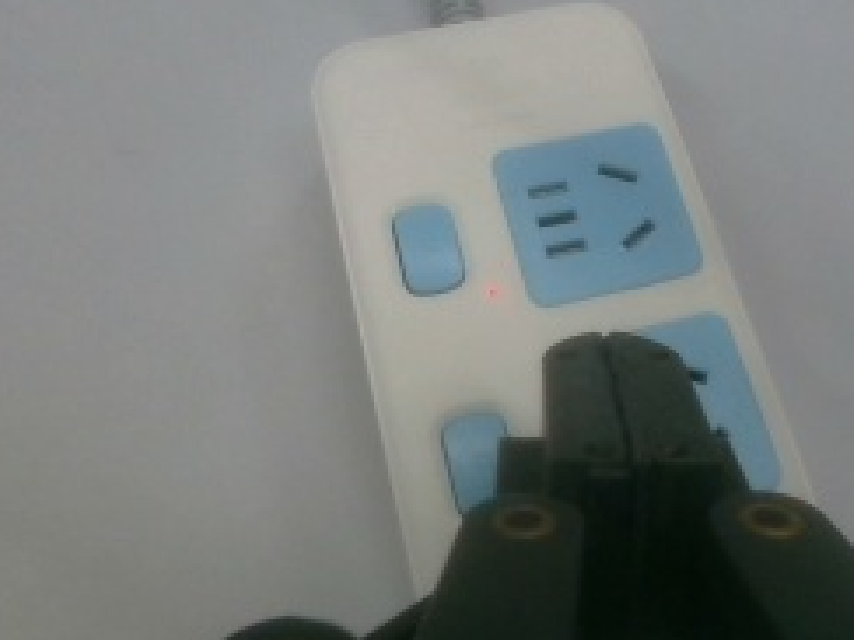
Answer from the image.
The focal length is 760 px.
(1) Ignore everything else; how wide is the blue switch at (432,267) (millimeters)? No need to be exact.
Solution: approx. 10 mm
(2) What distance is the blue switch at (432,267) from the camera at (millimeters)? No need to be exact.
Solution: approx. 142 mm
